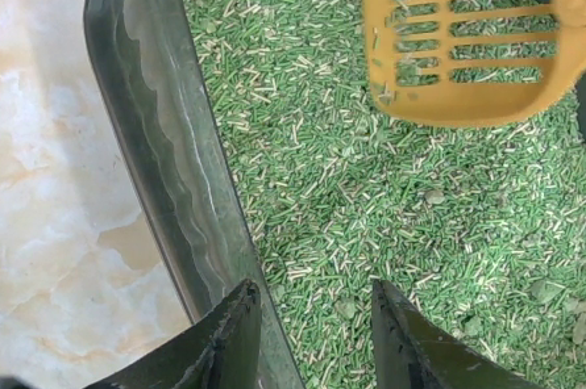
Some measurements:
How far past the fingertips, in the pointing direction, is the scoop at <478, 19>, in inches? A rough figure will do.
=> The scoop at <478, 19> is 7 in ahead.
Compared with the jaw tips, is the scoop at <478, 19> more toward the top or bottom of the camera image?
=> The scoop at <478, 19> is closer to the top edge than the jaw tips.
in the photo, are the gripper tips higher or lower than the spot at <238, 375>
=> The gripper tips are higher in the photo.
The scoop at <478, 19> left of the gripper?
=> no
